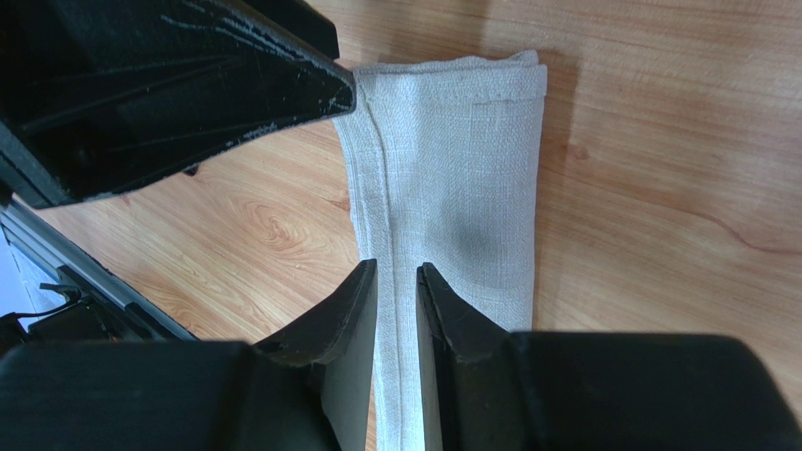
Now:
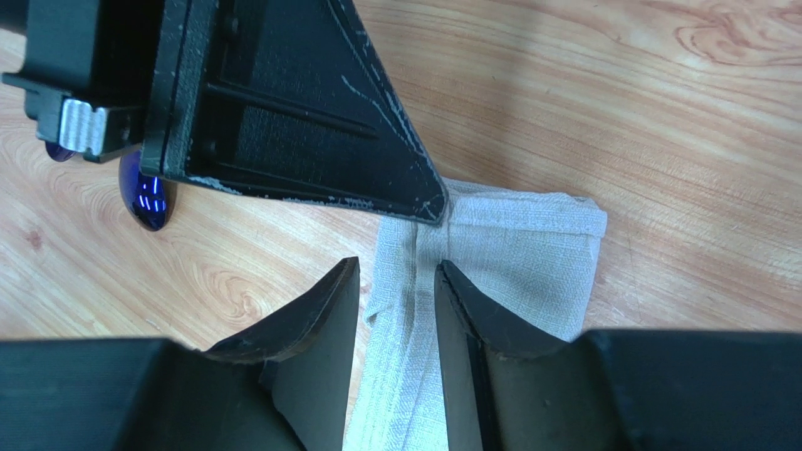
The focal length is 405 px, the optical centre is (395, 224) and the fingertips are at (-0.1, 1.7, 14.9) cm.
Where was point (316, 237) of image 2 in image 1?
[309, 157]
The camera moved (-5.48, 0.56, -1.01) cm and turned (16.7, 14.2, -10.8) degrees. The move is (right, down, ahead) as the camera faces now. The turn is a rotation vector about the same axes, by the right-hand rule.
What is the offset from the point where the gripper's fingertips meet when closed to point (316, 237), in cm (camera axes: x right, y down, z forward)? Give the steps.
Same point in image 1: (309, 157)
Lens distortion: small
Corrected for the turn = (309, 157) rotated by (-16.7, -14.2, 10.8) degrees = (202, 249)
Disparity in x = 202 - 316 = -114 px
Pixels from centre = 202 - 395 = -193 px
Depth = (focal length * move right - pixels from centre * move ahead) / disparity = (405 * (-5.48) - (-193) * (-1.01)) / (-114) = (-2219.4 - 194.93) / (-114) = -2414.33 / (-114) = 21.2 cm
Right of the camera = (x - centre x) * depth / focal length = (316 - 395) * 21.2 / 405 = -4.1 cm
Down from the camera = (y - centre y) * depth / focal length = (237 - 224) * 21.2 / 405 = 0.7 cm
Offset = (right, down, depth) - fingertips = (-4.1, 0.7, 21.2) - (-0.1, 1.7, 14.9) = (-4.0, -1.0, 6.3) cm
Would closing now pinch that exact spot? no
